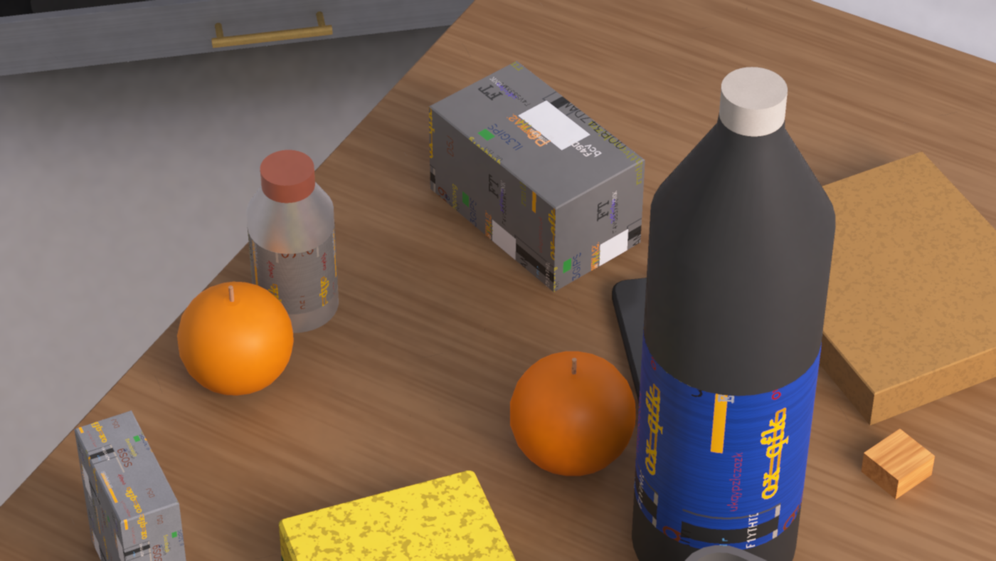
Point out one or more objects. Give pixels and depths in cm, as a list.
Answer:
- bottle (731, 335): 125.9 cm
- box (127, 494): 132.9 cm

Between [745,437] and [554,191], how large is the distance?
26.7cm

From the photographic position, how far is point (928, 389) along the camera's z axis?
148.8 cm

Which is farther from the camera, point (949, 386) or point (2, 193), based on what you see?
point (2, 193)

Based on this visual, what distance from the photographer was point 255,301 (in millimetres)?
1472

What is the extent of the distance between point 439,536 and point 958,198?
0.41m

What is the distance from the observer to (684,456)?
4.354ft

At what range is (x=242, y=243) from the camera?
293.3cm

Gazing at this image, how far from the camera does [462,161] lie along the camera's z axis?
1.58 m

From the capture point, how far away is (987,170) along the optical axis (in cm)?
164.0

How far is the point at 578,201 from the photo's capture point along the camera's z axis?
1.52 metres

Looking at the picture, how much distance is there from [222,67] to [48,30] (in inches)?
10.44

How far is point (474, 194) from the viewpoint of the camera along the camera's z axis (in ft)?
5.19

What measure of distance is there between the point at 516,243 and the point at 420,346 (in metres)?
0.09

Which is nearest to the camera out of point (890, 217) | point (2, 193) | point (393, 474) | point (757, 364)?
point (757, 364)

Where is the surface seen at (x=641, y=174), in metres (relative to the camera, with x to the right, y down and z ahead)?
(0.083, -0.062, 1.551)

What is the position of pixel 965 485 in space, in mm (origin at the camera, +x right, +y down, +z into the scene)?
(255, 111, 1454)

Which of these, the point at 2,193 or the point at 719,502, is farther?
the point at 2,193
